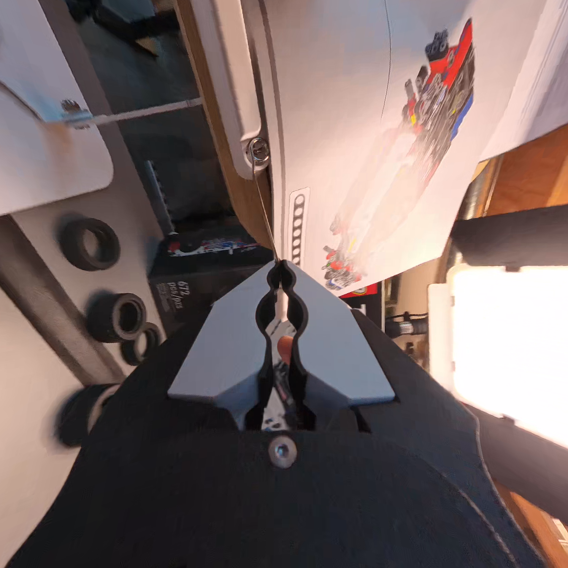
**Question:** Estimate the real-world distance between the surface at (363, 52) and the surface at (400, 58). In mm, please.
**Answer:** Approximately 22 mm

**Question:** From where the camera is, is the surface at (147, 287) the more distant one compared to the surface at (60, 461)? Return a boolean.
**Answer:** True

**Question:** I want to know how far the surface at (400, 58) is from the camera. In mm, please.
**Answer:** Approximately 109 mm

**Question:** does the camera sit more than 700 mm from the surface at (127, 133)
Return a boolean.
**Answer:** True

**Question:** In terms of distance to the camera, which is greater: the surface at (499, 256) or the surface at (363, 52)?
**Answer:** The surface at (499, 256)

**Question:** I want to know how far the surface at (491, 48) is from the surface at (499, 256). In mm, please.
**Answer:** Approximately 232 mm

